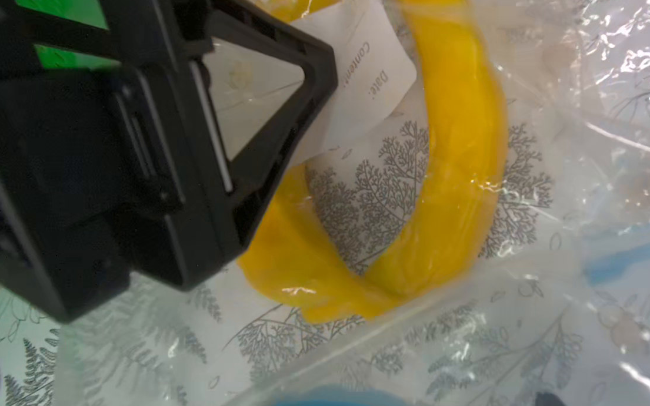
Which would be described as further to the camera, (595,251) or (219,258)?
(595,251)

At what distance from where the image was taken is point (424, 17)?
154mm

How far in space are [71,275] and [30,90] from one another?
34 mm

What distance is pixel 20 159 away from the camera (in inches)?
3.41

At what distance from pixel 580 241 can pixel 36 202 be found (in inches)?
6.16

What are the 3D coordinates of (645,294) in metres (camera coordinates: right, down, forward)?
(0.112, 0.031, 0.120)

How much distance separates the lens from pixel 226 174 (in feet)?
0.34

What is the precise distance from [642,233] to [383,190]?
103 mm

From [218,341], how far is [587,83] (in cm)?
19.4

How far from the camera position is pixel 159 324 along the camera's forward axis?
0.709ft

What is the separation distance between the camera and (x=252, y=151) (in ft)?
0.40

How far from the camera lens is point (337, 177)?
18.8 cm

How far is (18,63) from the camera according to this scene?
8.7 cm

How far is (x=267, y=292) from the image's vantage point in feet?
0.57

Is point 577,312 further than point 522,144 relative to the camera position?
No

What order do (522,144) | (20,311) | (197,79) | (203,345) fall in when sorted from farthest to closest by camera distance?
1. (20,311)
2. (203,345)
3. (522,144)
4. (197,79)

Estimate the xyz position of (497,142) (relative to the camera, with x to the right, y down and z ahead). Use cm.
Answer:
(6.6, -2.2, 14.1)

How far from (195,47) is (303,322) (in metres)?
0.12

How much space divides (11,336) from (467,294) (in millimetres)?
253

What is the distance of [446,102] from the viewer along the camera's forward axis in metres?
0.15

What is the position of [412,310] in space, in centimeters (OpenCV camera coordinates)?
(3.6, 4.0, 15.7)

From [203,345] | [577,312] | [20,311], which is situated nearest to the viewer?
[577,312]

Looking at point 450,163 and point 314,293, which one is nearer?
point 450,163
